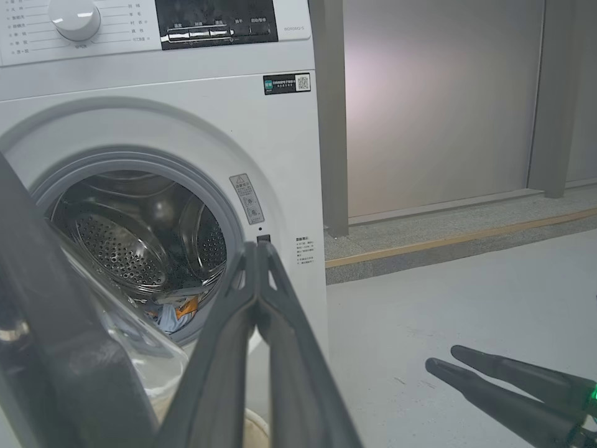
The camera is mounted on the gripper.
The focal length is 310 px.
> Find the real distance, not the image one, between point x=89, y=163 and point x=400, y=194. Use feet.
About 4.9 ft
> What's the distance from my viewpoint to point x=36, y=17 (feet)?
About 1.0 ft
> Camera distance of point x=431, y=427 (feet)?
About 2.3 ft
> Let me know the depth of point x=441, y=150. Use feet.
About 5.4 ft
